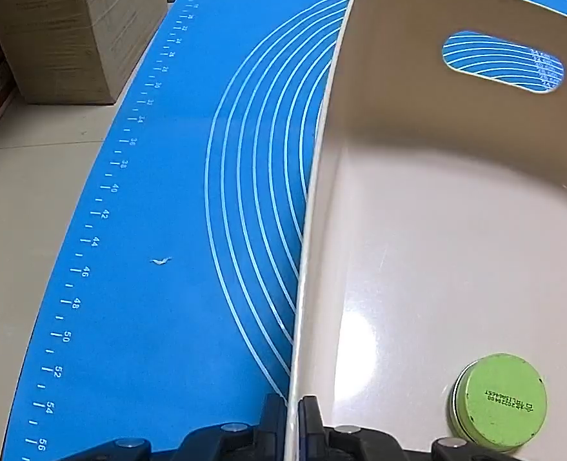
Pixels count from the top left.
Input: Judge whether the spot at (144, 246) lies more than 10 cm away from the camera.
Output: Yes.
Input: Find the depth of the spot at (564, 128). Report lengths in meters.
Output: Approximately 0.277 m.
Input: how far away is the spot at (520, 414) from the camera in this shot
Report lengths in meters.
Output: Estimated at 0.196 m.
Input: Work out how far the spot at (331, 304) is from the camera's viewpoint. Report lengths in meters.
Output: 0.244 m.
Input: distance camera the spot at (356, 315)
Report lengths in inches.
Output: Estimated at 9.6 in.
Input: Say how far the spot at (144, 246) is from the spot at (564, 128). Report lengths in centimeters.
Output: Best guess: 27.5 cm.
